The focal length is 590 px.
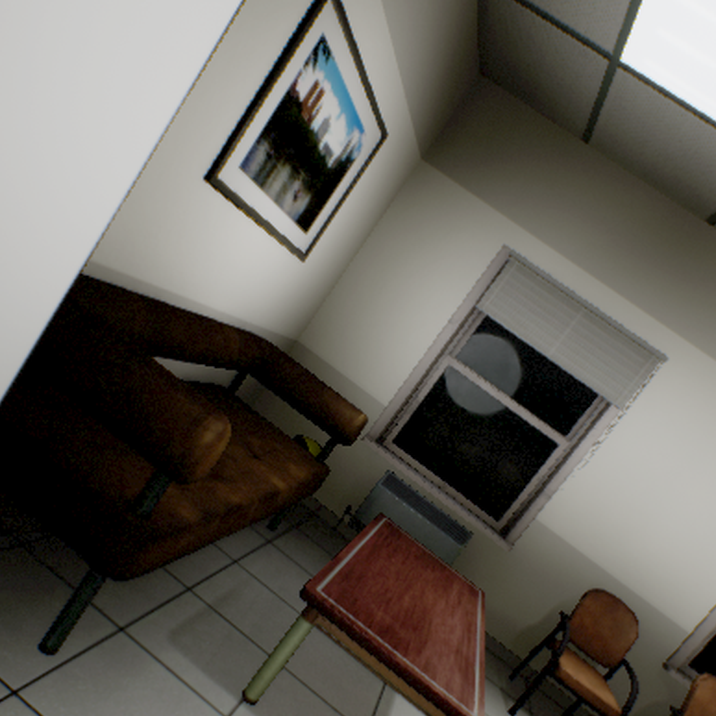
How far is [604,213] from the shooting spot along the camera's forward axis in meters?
4.26

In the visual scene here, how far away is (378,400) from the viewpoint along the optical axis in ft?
14.7

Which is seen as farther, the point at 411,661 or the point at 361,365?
the point at 361,365

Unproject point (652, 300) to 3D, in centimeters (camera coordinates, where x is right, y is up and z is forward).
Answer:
(205, 37, 414)

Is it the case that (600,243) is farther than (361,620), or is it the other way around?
(600,243)

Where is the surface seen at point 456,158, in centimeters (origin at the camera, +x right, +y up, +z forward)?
(72, 140, 453)

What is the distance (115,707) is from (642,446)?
363 centimetres

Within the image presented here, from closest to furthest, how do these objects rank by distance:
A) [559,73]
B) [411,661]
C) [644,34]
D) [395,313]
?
[411,661] → [644,34] → [559,73] → [395,313]

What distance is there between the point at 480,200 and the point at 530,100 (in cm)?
71

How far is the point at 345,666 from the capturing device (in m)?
2.72

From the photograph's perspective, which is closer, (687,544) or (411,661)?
(411,661)

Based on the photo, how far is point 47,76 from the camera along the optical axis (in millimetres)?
966

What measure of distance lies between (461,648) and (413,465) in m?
2.14

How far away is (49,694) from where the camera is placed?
1.63m

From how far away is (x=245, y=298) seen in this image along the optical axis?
3501mm

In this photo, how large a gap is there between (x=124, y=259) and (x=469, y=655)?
215cm

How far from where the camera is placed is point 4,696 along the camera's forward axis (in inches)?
60.9

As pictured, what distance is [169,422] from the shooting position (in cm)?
166

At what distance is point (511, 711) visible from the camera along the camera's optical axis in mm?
3330

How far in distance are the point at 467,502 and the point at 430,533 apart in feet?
1.33

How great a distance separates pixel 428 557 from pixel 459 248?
227cm

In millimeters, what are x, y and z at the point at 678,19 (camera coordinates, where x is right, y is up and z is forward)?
(1427, 1467, 2836)

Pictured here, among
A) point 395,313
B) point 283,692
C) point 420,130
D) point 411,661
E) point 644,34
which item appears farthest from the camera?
point 395,313
